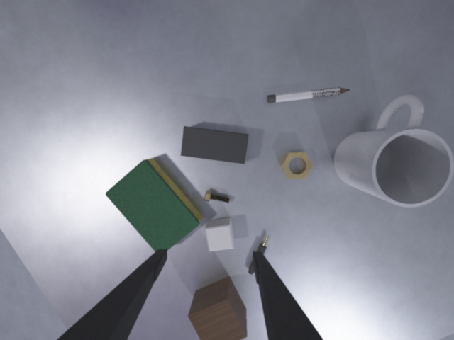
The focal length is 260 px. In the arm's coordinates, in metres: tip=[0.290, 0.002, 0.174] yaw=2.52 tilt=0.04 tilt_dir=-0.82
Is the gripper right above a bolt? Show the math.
Bolt: at (215, 197)
Where the gripper would land: (226, 192)
Gap right in the image ≈ -0.013 m
Gap up in the image ≈ -0.006 m
Image right, in the arm's axes = (cos(yaw), sin(yaw)) = (cos(2.52), sin(2.52)) = (-0.813, 0.582)
Image up, in the arm's axes = (-sin(yaw), cos(yaw)) = (-0.582, -0.813)
Move = gap right × image right + gap up × image up = -0.013 × (-0.813, 0.582) + (-0.006) × (-0.582, -0.813) = (0.014, -0.003) m
Goal = tip + move = (0.290, 0.002) + (0.014, -0.003) = (0.304, -0.001) m
Distance to move = √(0.014² + (-0.003)²) = 0.014 m
Lined up (within 0.02 m)? 0.014 < 0.02, so yes
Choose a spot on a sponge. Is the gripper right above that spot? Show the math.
Sponge: at (154, 205)
Where the gripper would land: (226, 192)
Gap right in the image ≈ -0.084 m
Gap up in the image ≈ -0.013 m
Image right, in the arm's axes = (cos(yaw), sin(yaw)) = (cos(2.52), sin(2.52)) = (-0.813, 0.582)
Image up, in the arm's axes = (-sin(yaw), cos(yaw)) = (-0.582, -0.813)
Move = gap right × image right + gap up × image up = -0.084 × (-0.813, 0.582) + (-0.013) × (-0.582, -0.813) = (0.076, -0.038) m
Goal = tip + move = (0.290, 0.002) + (0.076, -0.038) = (0.366, -0.036) m
Distance to move = √(0.076² + (-0.038)²) = 0.085 m
Lined up (within 0.02 m)? 0.085 ≥ 0.02, so no
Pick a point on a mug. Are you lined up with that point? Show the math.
Mug: at (400, 162)
Where the gripper would land: (226, 192)
Gap right in the image ≈ 0.198 m
Gap up in the image ≈ 0.046 m
Image right, in the arm's axes = (cos(yaw), sin(yaw)) = (cos(2.52), sin(2.52)) = (-0.813, 0.582)
Image up, in the arm's axes = (-sin(yaw), cos(yaw)) = (-0.582, -0.813)
Move = gap right × image right + gap up × image up = 0.198 × (-0.813, 0.582) + 0.046 × (-0.582, -0.813) = (-0.188, 0.078) m
Goal = tip + move = (0.290, 0.002) + (-0.188, 0.078) = (0.102, 0.080) m
Distance to move = √((-0.188)² + 0.078²) = 0.204 m
Lined up (within 0.02 m)? 0.204 ≥ 0.02, so no
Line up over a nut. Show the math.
Nut: at (304, 168)
Where the gripper would land: (226, 192)
Gap right in the image ≈ 0.095 m
Gap up in the image ≈ 0.035 m
Image right, in the arm's axes = (cos(yaw), sin(yaw)) = (cos(2.52), sin(2.52)) = (-0.813, 0.582)
Image up, in the arm's axes = (-sin(yaw), cos(yaw)) = (-0.582, -0.813)
Move = gap right × image right + gap up × image up = 0.095 × (-0.813, 0.582) + 0.035 × (-0.582, -0.813) = (-0.098, 0.027) m
Goal = tip + move = (0.290, 0.002) + (-0.098, 0.027) = (0.192, 0.029) m
Distance to move = √((-0.098)² + 0.027²) = 0.102 m
Lined up already (within 0.02 m)? 0.102 ≥ 0.02, so no
